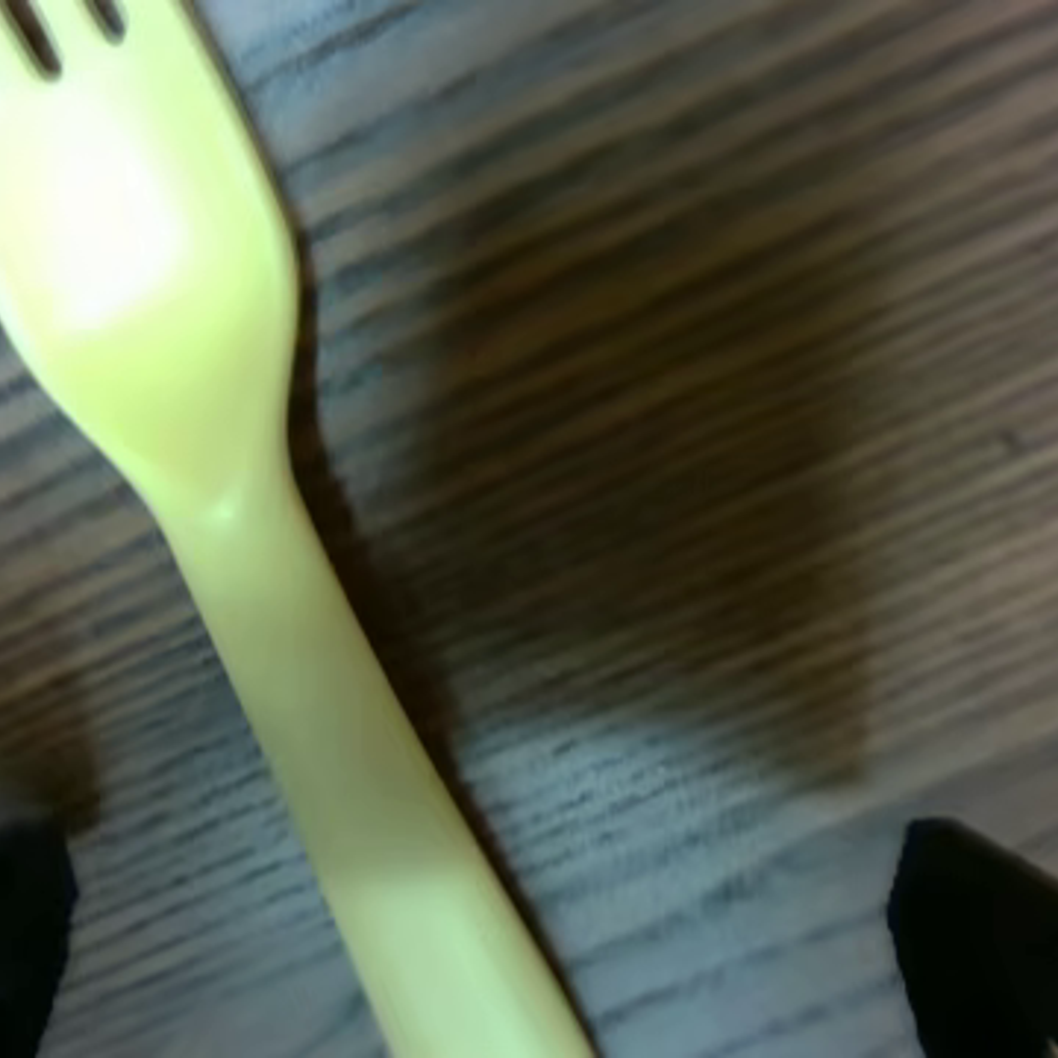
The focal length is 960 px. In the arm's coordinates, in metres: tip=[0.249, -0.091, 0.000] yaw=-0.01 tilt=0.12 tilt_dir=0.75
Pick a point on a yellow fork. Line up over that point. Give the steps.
Yellow fork: pixel (86, 151)
Spot straight below the gripper: (464, 866)
Offset right in the picture ≈ -0.029 m
Offset up in the picture ≈ 0.068 m
Picture right, in the arm's axes = (cos(yaw), sin(yaw)) = (cos(-0.01), sin(-0.01)) = (1.000, -0.010)
Picture up, in the arm's axes = (-sin(yaw), cos(yaw)) = (0.010, 1.000)
Move = offset right · picture right + offset up · picture up = -0.029 · (1.000, -0.010) + 0.068 · (0.010, 1.000) = (-0.028, 0.068) m
Goal = tip + move = (0.249, -0.091) + (-0.028, 0.068) = (0.221, -0.023) m
Distance to move = √((-0.028)² + 0.068²) = 0.074 m
Already lined up (within 0.02 m)? 0.074 ≥ 0.02, so no
